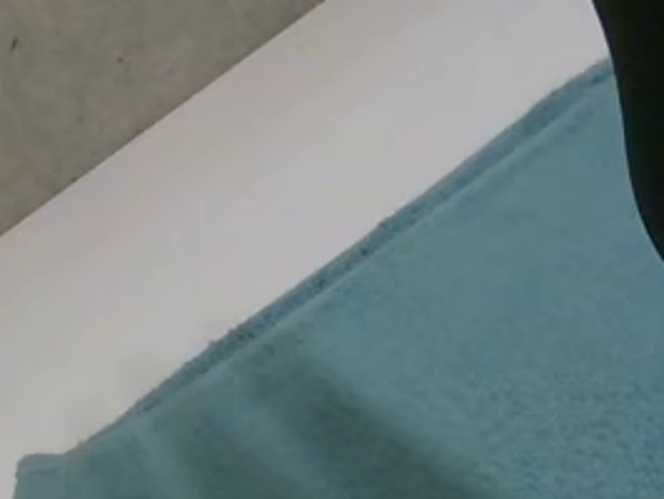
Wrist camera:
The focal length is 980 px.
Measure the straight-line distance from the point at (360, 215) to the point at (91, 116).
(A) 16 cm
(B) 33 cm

B

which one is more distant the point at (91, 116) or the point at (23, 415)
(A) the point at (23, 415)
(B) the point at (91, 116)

B

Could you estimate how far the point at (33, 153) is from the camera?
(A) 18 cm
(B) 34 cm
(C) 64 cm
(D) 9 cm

C

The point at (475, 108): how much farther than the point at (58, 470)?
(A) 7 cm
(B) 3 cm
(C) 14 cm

A

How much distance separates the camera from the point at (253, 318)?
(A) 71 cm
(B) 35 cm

B

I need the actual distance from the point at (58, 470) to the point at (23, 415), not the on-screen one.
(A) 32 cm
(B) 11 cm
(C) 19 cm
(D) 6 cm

D

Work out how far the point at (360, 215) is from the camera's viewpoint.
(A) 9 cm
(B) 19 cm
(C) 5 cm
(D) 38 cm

D

